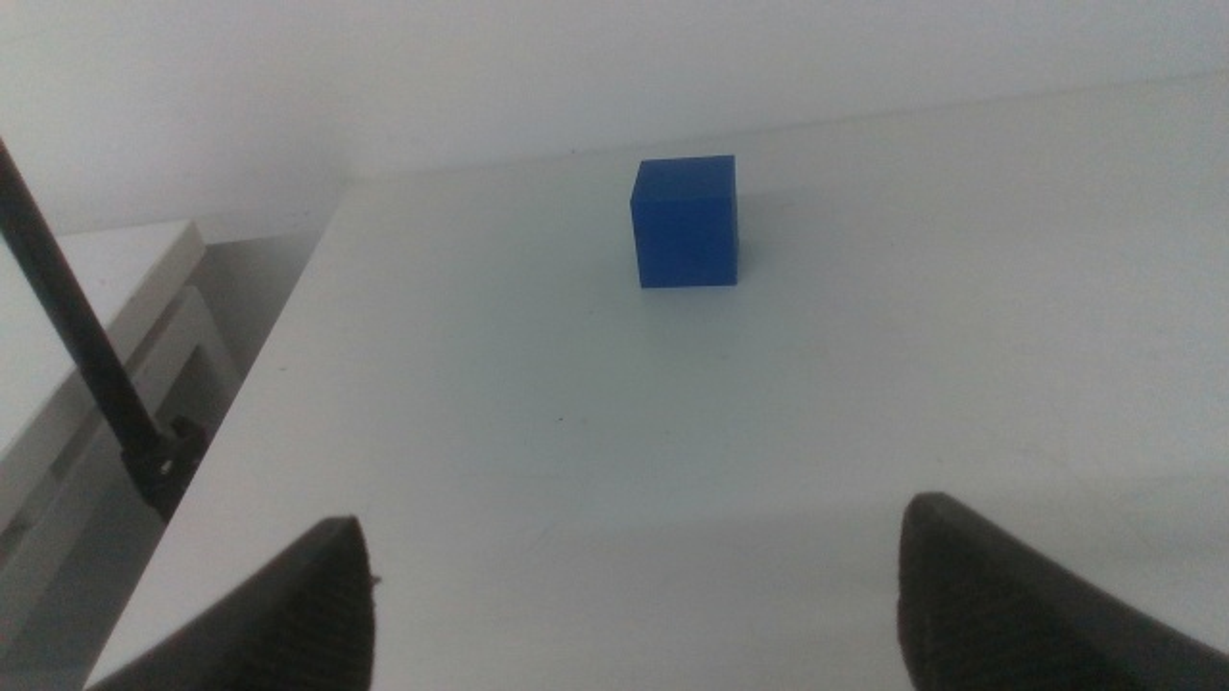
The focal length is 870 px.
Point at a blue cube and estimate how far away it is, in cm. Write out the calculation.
Position in the image: (686, 223)
Opposite edges: (682, 159), (686, 287)
Size in the image = sqrt((686 - 682)^2 + (287 - 159)^2) = 128 px
Real size ≈ 6.6 cm
Distance = focal length * real size / size in the image = 870 * 6.6 / 128 = 44.9 cm
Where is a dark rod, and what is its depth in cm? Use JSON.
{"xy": [79, 329], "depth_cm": 41.2}
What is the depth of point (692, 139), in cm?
59.7
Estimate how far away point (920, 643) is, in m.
0.112
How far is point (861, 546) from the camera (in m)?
0.288
